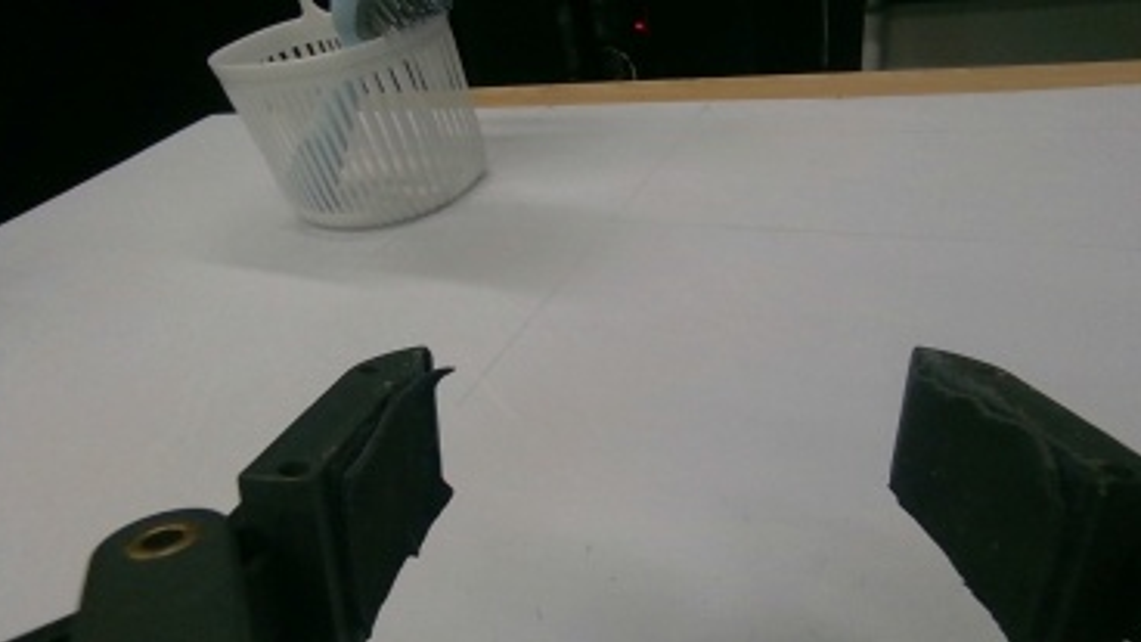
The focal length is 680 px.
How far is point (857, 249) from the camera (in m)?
0.273
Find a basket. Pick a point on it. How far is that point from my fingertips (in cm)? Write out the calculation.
Where the fingertips would meet: pixel (665, 423), depth ≈ 11.2 cm
Basket: pixel (351, 131), depth ≈ 33.9 cm
Forward = object depth - fingertip depth = 33.9 - 11.2 = 22.7 cm
Right of the fingertips ≈ -14.0 cm
Down from the fingertips ≈ -13.1 cm
Distance = √(forward² + right² + down²) = √(22.7² + (-14.0)² + (-13.1)²) = 29.7 cm
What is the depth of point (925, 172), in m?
0.310
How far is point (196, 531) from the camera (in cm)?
6.7
